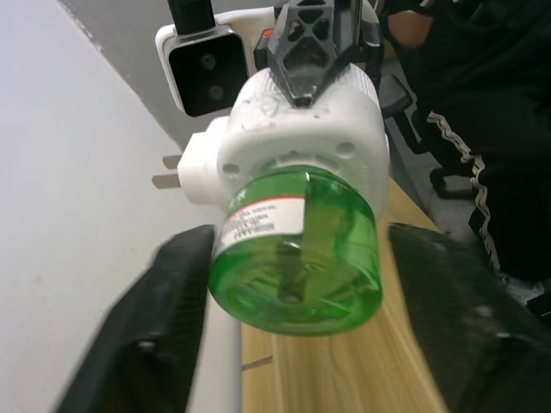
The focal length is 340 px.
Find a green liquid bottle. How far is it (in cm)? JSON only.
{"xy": [318, 270], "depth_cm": 8.2}
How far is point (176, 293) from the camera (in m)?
0.067
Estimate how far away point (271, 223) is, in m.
0.082
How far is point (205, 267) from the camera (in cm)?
8.0
